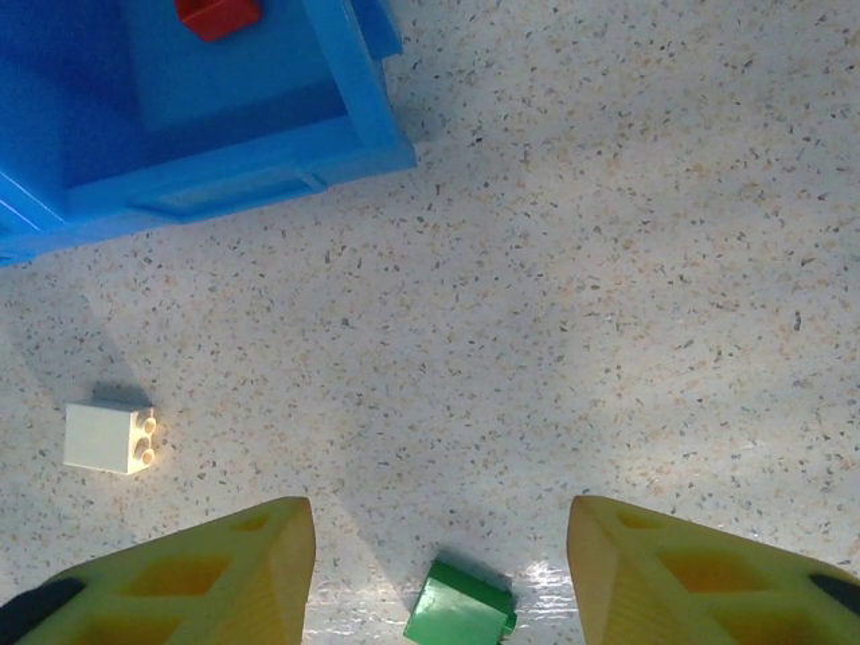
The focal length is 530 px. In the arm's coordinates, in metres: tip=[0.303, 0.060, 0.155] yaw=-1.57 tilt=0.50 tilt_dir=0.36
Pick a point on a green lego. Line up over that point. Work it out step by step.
Green lego: pixel (460, 608)
Going straight down, the gripper lands at: (499, 408)
Error right in the picture ≈ -0.016 m
Error up in the picture ≈ -0.085 m
Picture right, in the arm's axes = (cos(yaw), sin(yaw)) = (cos(-1.57), sin(-1.57)) = (0.001, -1.000)
Picture up, in the arm's axes = (-sin(yaw), cos(yaw)) = (1.000, 0.001)
Move = error right * picture right + error up * picture up = -0.016 * (0.001, -1.000) + (-0.085) * (1.000, 0.001) = (-0.085, 0.016) m
Target = tip + move = (0.303, 0.060) + (-0.085, 0.016) = (0.218, 0.076) m
Distance to move = sqrt((-0.085)^2 + 0.016^2) = 0.086 m
Lined up to begin with (within 0.02 m)? 0.086 >= 0.02, so no
